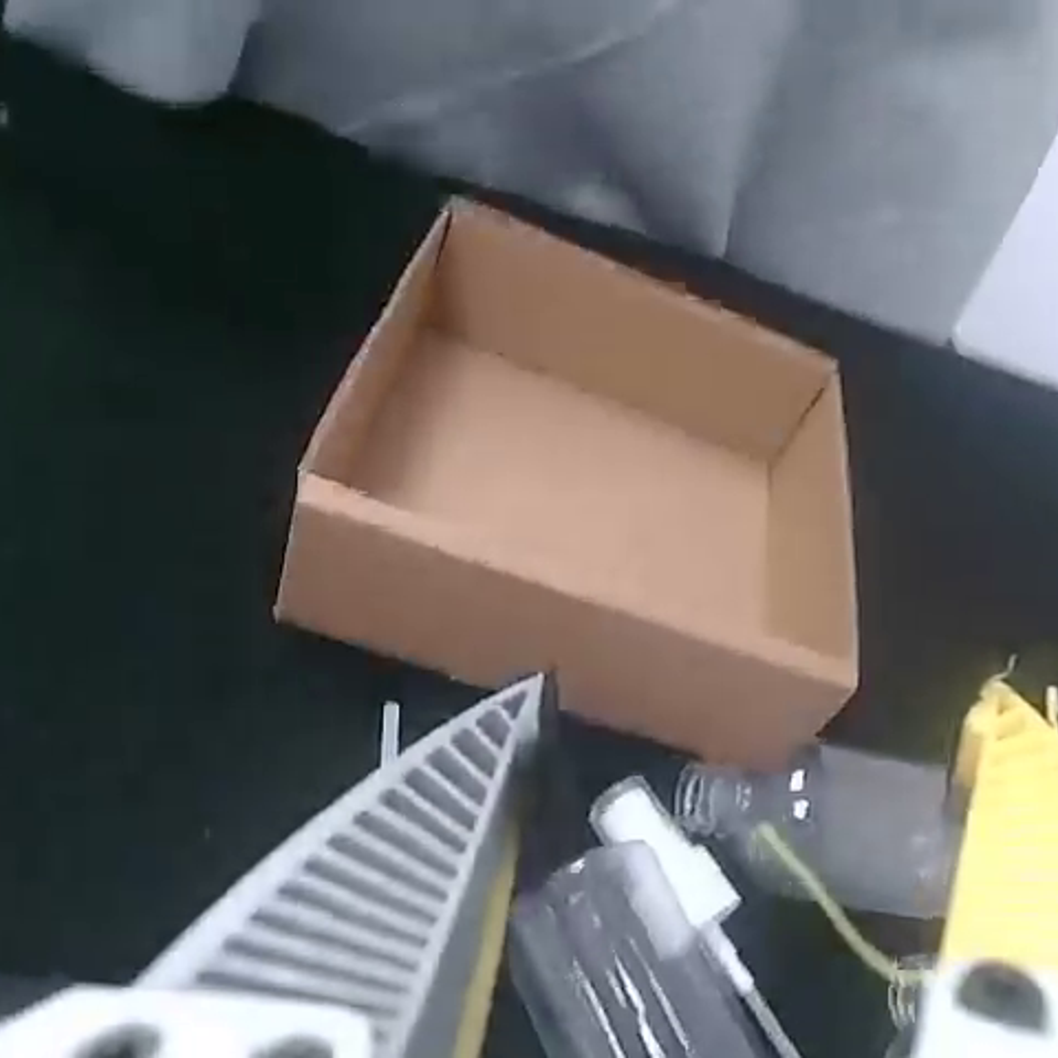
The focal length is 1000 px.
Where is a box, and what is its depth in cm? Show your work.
Pixel: (565, 649)
Edge pixels: (331, 397), (854, 565)
Span in the image = √((854 - 331)² + (565 - 397)²) = 549 px
Real span ≈ 16.5 cm
Depth = focal length × real span / span in the image = 1000 × 16.5 / 549 = 30.1 cm
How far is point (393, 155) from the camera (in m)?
0.429
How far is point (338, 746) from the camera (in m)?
0.267
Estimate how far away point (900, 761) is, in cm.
31.2
